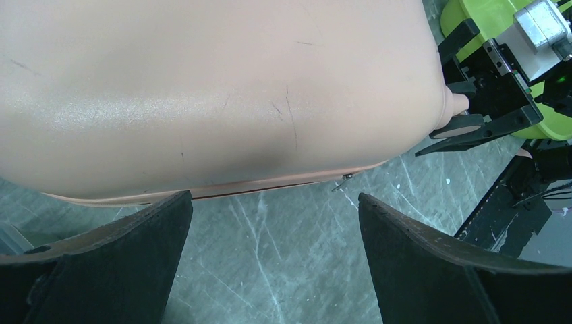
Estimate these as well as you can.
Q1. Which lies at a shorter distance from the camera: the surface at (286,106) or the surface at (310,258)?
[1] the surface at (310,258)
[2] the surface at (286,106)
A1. 2

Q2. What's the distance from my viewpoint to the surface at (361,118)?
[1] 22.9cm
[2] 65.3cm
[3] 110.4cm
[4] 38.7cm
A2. 1

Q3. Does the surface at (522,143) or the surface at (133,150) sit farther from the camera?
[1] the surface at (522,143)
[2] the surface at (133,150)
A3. 1

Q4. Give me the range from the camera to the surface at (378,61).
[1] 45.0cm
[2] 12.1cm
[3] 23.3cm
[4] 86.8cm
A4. 3

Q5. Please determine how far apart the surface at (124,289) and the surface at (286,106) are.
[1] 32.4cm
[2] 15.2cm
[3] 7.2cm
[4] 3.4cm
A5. 2

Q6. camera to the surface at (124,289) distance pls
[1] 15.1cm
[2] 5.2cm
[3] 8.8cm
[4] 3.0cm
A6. 3

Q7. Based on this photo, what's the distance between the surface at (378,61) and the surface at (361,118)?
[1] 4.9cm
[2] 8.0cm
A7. 1

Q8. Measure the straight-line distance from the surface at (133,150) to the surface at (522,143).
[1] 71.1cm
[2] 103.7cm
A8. 1

